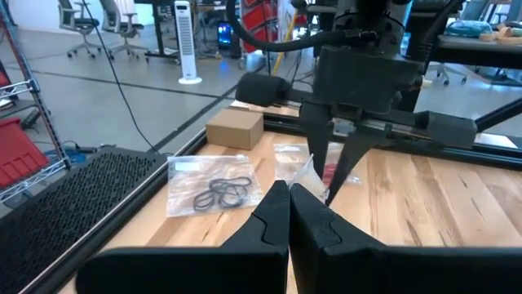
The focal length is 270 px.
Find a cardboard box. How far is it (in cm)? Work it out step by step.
Pixel: (235, 126)
Edge pixels: (207, 123), (263, 132)
Apparent size = √((263 - 207)² + (132 - 123)²) = 57 px
True size ≈ 13.4 cm
Distance = focal length × true size / apparent size = 270 × 13.4 / 57 = 63.5 cm
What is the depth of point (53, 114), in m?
2.63
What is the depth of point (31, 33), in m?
4.99
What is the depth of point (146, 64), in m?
4.30
